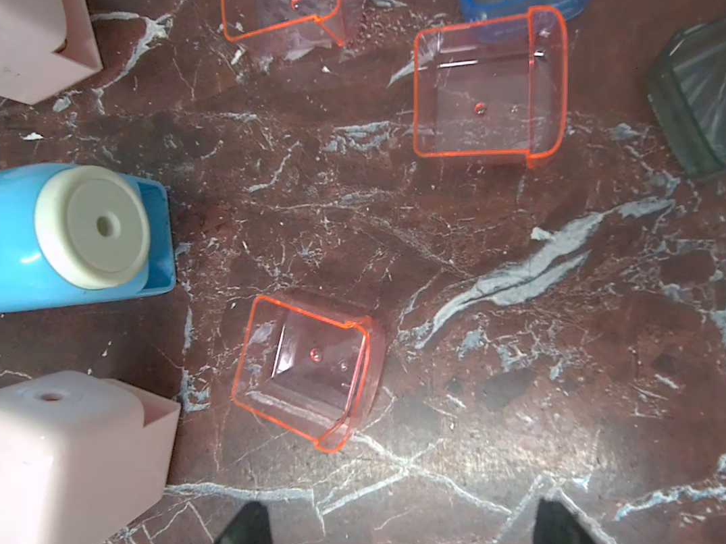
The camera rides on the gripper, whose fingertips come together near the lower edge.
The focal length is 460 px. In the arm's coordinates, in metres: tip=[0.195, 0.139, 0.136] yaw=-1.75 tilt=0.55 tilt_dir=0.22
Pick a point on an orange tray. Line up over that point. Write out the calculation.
Orange tray: at (306, 372)
Going straight down, the gripper lands at: (463, 389)
Gap right in the image ≈ -0.081 m
Gap up in the image ≈ 0.004 m
Image right, in the arm's axes = (cos(yaw), sin(yaw)) = (cos(-1.75), sin(-1.75)) = (-0.178, -0.984)
Image up, in the arm's axes = (-sin(yaw), cos(yaw)) = (0.984, -0.178)
Move = gap right · image right + gap up · image up = -0.081 · (-0.178, -0.984) + 0.004 · (0.984, -0.178) = (0.018, 0.079) m
New position = tip + move = (0.195, 0.139) + (0.018, 0.079) = (0.213, 0.218) m
Length of the move = √(0.018² + 0.079²) = 0.081 m
Already lined up (within 0.02 m)? 0.081 ≥ 0.02, so no
